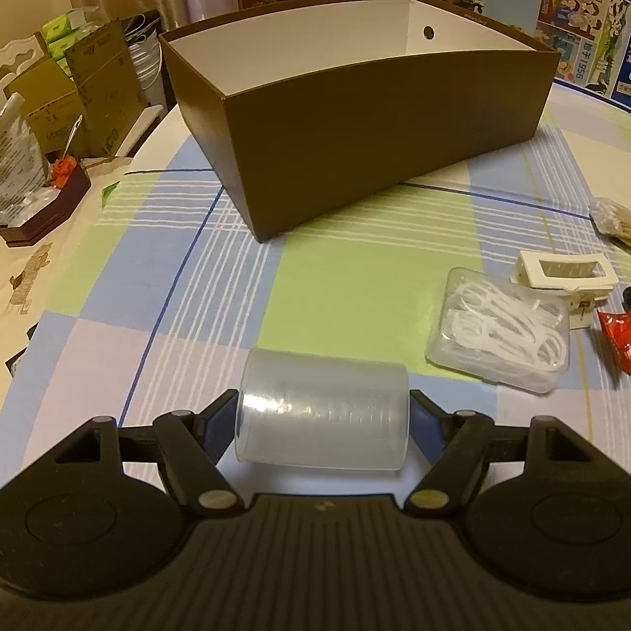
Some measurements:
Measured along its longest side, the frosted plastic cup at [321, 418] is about seven centimetres.
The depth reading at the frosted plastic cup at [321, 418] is fourteen centimetres.
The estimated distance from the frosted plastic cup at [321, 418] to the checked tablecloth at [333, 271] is thirteen centimetres.
